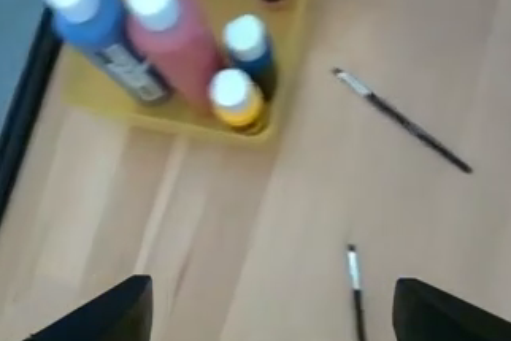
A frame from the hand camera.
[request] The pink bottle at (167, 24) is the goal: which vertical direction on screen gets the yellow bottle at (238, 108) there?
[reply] up
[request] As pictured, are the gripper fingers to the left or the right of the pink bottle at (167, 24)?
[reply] right
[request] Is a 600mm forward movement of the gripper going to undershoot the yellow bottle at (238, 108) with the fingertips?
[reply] nope
